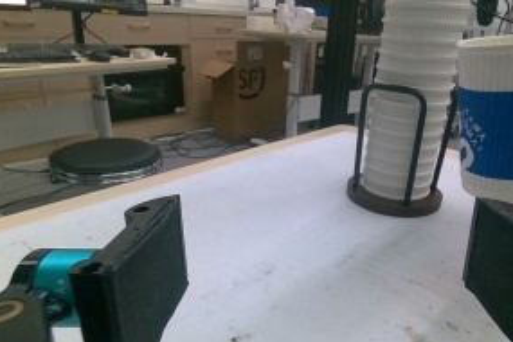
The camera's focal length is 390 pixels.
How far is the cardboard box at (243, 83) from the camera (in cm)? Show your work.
Physical size ≈ 62.6 cm
Opposite edges: (243, 42), (243, 137)
Size in the image = 137 - 42 = 95 px
Depth = focal length × physical size / size in the image = 390 × 62.6 / 95 = 257.0 cm
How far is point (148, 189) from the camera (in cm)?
44.0
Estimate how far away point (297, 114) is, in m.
2.440
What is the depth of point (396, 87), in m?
0.370
